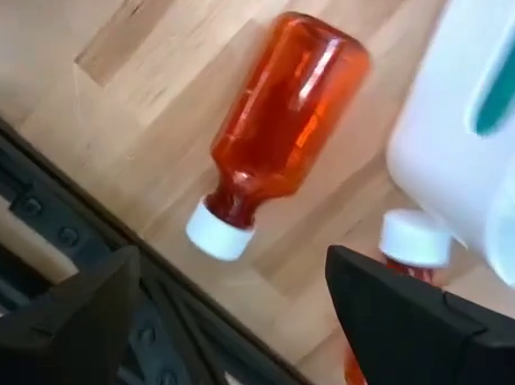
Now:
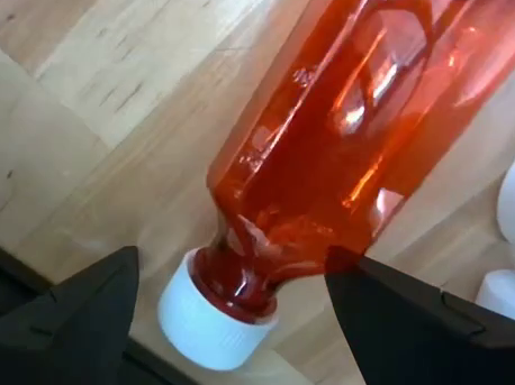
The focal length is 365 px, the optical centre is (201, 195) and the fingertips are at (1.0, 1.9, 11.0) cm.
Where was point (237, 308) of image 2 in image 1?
[232, 221]
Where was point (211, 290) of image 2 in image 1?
[217, 213]
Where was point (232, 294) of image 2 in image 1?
[228, 213]
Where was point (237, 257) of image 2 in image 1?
[229, 191]
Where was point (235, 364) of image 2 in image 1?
[234, 256]
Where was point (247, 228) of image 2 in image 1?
[233, 172]
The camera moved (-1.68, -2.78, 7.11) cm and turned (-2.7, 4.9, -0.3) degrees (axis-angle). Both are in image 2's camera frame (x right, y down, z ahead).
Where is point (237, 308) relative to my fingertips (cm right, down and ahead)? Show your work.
Match in image 1: (232, 221)
Lens distortion: small
Corrected for the turn = (232, 221) rotated by (2.7, -4.9, 0.3) degrees = (201, 204)
Shift in y = 204 − 308 = -104 px
Pixels from centre = 204 − 195 = 9 px
Depth = (focal length × move down − pixels from centre × move ahead) ÷ shift = (365 × (-2.78) − 9 × 7.11) ÷ (-104) = (-1014.7 − 63.99) ÷ (-104) = -1078.69 ÷ (-104) = 10.4 cm
Right of the camera = (x − centre x) × depth ÷ focal length = (237 − 201) × 10.4 ÷ 365 = 1.0 cm
Down from the camera = (y − centre y) × depth ÷ focal length = (308 − 195) × 10.4 ÷ 365 = 3.2 cm
From the fingertips = (right, down, depth) − fingertips = (1.0, 3.2, 10.4) − (1.0, 1.9, 11.0) = (0.0, 1.3, -0.6) cm
Between the fingers? yes
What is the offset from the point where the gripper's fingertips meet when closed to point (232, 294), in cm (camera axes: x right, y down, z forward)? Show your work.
Match in image 1: (228, 213)
Lens distortion: small
Corrected for the turn = (228, 213) rotated by (2.7, -4.9, 0.3) degrees = (197, 196)
Shift in y = 196 − 294 = -98 px
Pixels from centre = 196 − 195 = 1 px
Depth = (focal length × move down − pixels from centre × move ahead) ÷ shift = (365 × (-2.78) − 1 × 7.11) ÷ (-98) = (-1014.7 − 7.11) ÷ (-98) = -1021.81 ÷ (-98) = 10.4 cm
Right of the camera = (x − centre x) × depth ÷ focal length = (232 − 201) × 10.4 ÷ 365 = 0.9 cm
Down from the camera = (y − centre y) × depth ÷ focal length = (294 − 195) × 10.4 ÷ 365 = 2.8 cm
From the fingertips = (right, down, depth) − fingertips = (0.9, 2.8, 10.4) − (1.0, 1.9, 11.0) = (-0.1, 0.9, -0.6) cm
Between the fingers? yes
